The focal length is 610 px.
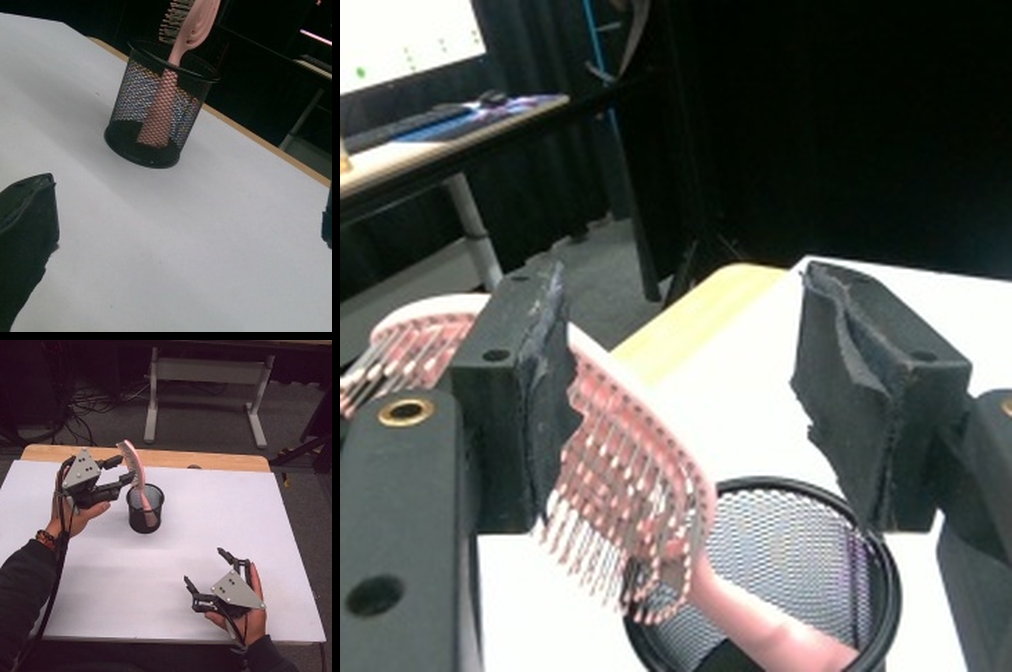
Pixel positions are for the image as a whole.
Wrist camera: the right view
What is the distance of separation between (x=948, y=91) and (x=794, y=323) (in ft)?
2.655

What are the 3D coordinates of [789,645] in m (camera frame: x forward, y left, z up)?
(0.214, -0.039, -0.108)

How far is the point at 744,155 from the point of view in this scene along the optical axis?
1.469m

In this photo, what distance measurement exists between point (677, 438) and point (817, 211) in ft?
4.325

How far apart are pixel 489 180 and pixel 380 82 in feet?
2.695

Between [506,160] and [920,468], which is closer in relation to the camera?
[920,468]

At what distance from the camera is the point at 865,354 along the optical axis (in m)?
0.094

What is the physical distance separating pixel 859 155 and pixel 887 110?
109 mm

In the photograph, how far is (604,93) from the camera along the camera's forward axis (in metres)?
1.320

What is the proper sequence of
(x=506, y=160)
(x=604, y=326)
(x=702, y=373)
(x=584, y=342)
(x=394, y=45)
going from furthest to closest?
(x=506, y=160) → (x=604, y=326) → (x=394, y=45) → (x=702, y=373) → (x=584, y=342)

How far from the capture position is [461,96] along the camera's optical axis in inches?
76.16

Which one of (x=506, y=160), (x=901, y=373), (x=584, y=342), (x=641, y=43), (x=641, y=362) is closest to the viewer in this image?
(x=901, y=373)

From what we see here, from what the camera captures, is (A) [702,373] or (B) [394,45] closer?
(A) [702,373]

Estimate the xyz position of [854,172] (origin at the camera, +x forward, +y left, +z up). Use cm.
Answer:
(129.5, -37.2, 34.4)

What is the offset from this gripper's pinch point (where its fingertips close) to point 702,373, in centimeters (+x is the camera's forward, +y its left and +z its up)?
(37.0, -1.6, -2.8)

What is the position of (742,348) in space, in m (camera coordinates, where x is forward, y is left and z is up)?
(0.502, -0.053, -0.010)

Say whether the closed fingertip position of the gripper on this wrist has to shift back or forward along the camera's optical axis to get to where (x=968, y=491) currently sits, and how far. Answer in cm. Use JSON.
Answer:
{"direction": "back", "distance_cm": 3.5}

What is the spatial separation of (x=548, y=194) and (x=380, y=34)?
1090mm

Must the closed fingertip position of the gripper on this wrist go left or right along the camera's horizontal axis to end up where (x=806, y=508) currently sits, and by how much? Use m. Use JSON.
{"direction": "right", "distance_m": 0.044}

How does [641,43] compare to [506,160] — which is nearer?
[641,43]

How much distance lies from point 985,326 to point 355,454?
47.8 centimetres

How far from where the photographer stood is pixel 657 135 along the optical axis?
145.6cm

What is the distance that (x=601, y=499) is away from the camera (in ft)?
0.576

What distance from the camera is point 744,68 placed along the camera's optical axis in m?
1.353

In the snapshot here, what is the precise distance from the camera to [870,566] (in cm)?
20.7

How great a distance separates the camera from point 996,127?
3.518ft

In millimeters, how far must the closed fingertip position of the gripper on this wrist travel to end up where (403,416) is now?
54
